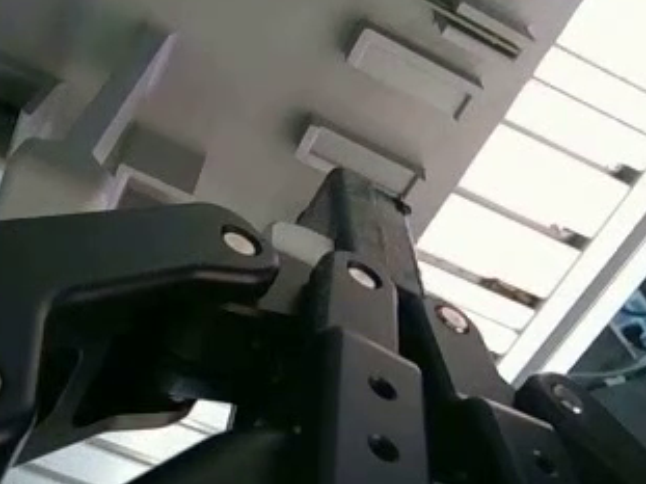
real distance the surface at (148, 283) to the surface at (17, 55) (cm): 28.7
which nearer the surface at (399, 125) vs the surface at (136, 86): surface at (136, 86)
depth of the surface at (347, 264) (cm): 12.8
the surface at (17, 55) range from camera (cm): 35.2
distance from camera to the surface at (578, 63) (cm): 35.8
